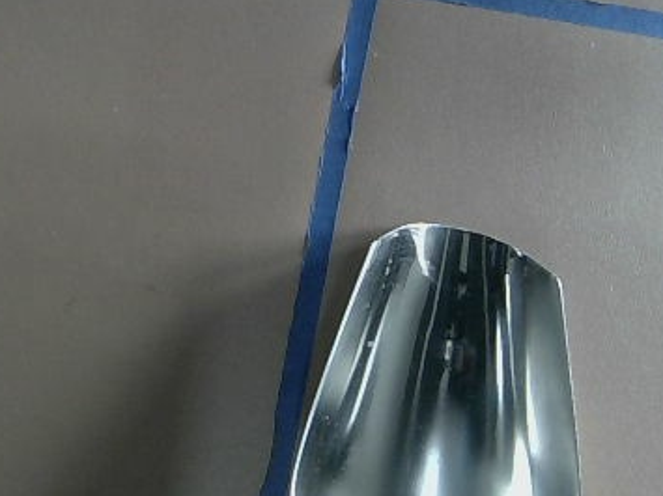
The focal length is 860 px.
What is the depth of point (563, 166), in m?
0.337
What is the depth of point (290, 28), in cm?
34.6
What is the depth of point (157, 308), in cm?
34.3
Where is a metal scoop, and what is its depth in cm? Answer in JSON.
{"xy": [434, 483], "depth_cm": 30.9}
